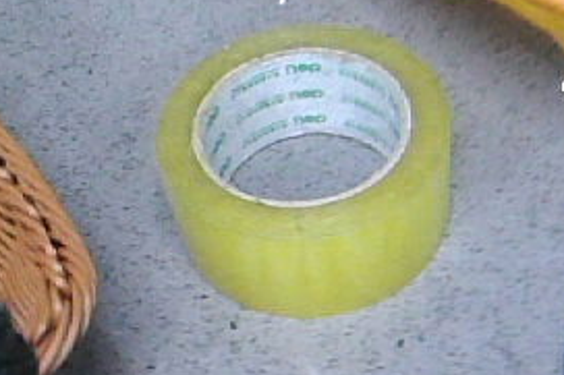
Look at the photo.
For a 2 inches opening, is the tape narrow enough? No
